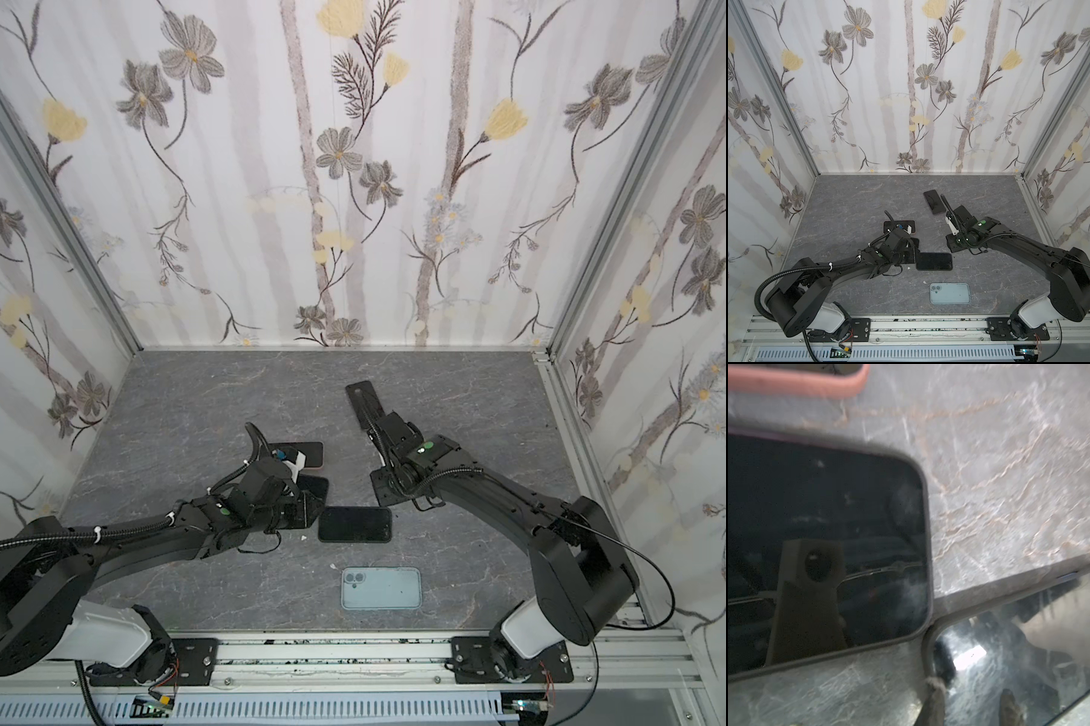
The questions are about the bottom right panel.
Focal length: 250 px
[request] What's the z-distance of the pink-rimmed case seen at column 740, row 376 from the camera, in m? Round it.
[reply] Maybe 0.10 meters.
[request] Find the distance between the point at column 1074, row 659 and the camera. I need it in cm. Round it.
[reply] Somewhere near 13 centimeters.
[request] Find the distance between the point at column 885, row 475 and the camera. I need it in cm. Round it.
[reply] I'd estimate 11 centimeters.
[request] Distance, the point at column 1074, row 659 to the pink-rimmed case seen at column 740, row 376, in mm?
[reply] That's roughly 193 millimeters.
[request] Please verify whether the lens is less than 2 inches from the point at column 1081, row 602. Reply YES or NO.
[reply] NO.
